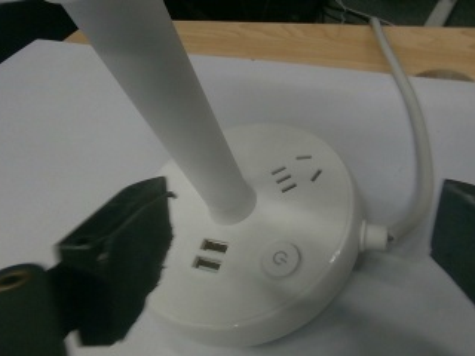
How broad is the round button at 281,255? Roughly 0.015 m.
